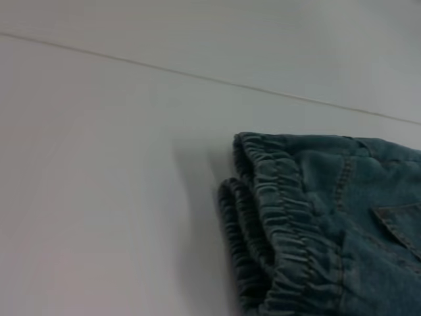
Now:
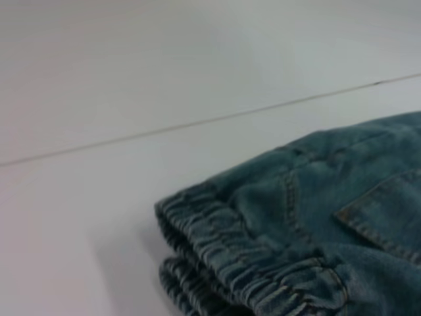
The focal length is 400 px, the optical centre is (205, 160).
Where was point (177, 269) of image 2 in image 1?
[238, 191]
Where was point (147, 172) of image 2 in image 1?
[224, 110]
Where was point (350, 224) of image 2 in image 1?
[383, 221]
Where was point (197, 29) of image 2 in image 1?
[295, 13]
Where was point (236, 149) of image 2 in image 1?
[302, 125]
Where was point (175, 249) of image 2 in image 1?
[241, 176]
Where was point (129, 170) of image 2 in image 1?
[211, 102]
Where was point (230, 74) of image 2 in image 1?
[314, 62]
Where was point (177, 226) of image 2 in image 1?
[250, 156]
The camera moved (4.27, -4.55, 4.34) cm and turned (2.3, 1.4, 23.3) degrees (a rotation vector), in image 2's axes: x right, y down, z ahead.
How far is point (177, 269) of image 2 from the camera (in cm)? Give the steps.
Same point in image 1: (238, 191)
Lens distortion: small
With the camera's turn undone = (238, 191) rotated by (-2.3, -1.4, -23.3) degrees = (241, 193)
Disparity in y = 193 - 269 = -76 px
Pixels from centre = 193 - 160 = 33 px
Depth = (focal length · move down - pixels from centre · move ahead) / disparity = (400 · (-4.55) - 33 · 4.34) / (-76) = (-1820 - 143.22) / (-76) = -1963.22 / (-76) = 25.8 cm
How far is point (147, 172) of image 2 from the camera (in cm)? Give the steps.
Same point in image 1: (224, 110)
Lens distortion: small
With the camera's turn undone = (224, 110) rotated by (-2.3, -1.4, -23.3) degrees = (196, 124)
Disparity in x = 196 - 147 = 49 px
Pixels from centre = 196 - 205 = -9 px
Depth = (focal length · move right - pixels from centre · move ahead) / disparity = (400 · 4.27 - (-9) · 4.34) / 49 = (1708 - (-39.06)) / 49 = 1747.06 / 49 = 35.7 cm
